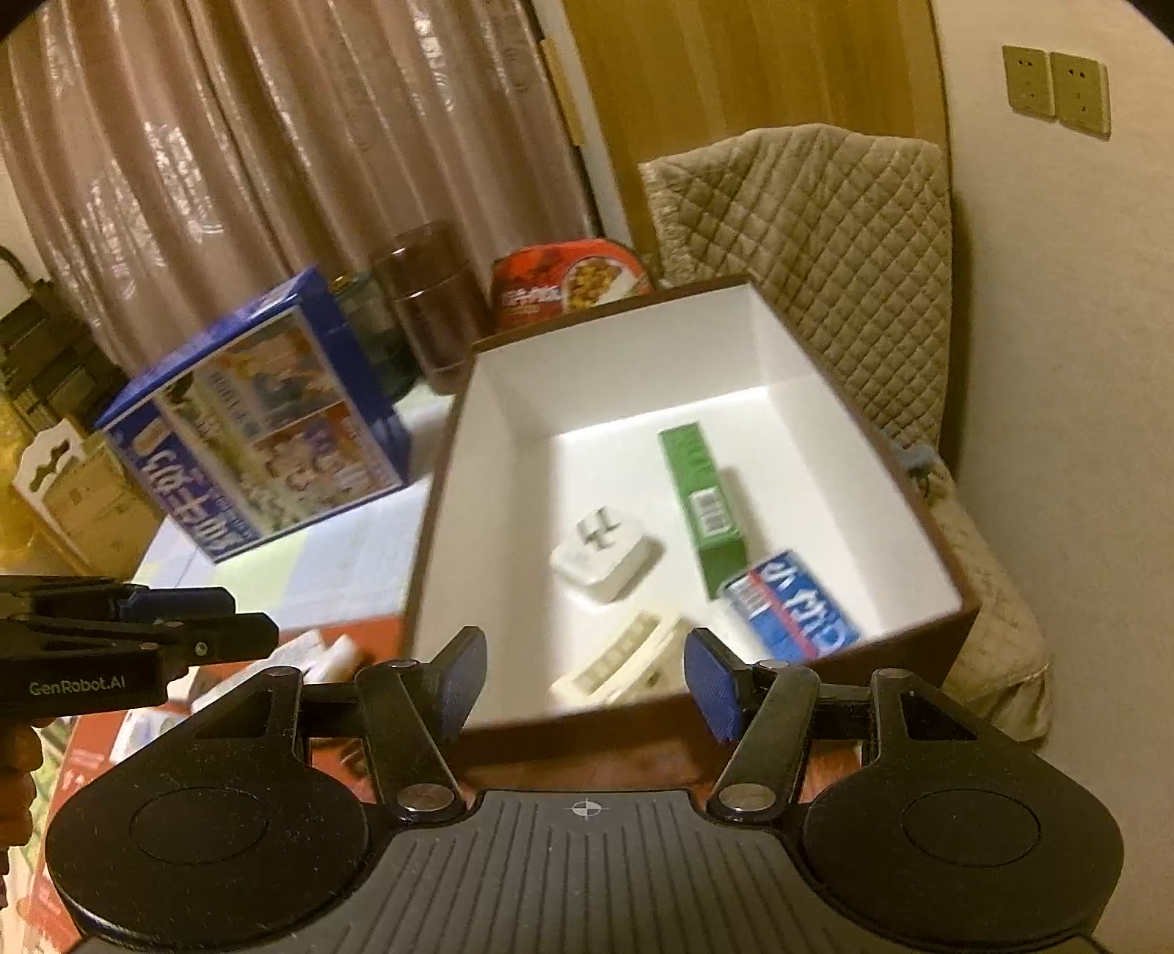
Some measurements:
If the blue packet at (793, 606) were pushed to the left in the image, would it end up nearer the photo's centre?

Yes.

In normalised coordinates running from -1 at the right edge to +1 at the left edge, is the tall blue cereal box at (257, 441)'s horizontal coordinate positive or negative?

Positive.

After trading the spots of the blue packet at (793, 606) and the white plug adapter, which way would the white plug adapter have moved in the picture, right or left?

Right.

